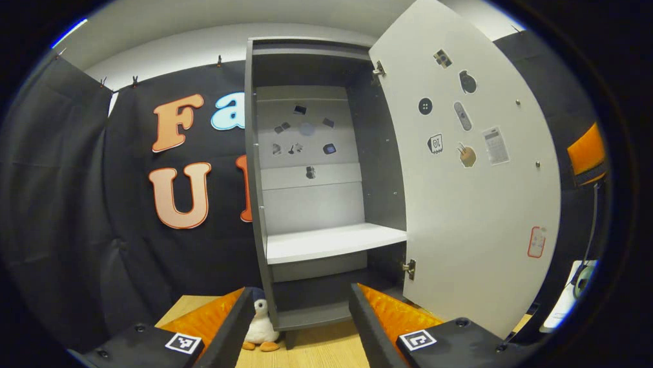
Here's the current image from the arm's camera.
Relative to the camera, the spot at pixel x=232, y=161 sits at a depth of 843 mm.
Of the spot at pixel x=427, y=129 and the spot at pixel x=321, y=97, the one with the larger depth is the spot at pixel x=321, y=97.
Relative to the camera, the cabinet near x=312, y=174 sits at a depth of 731 mm.
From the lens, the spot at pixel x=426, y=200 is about 423 mm away.
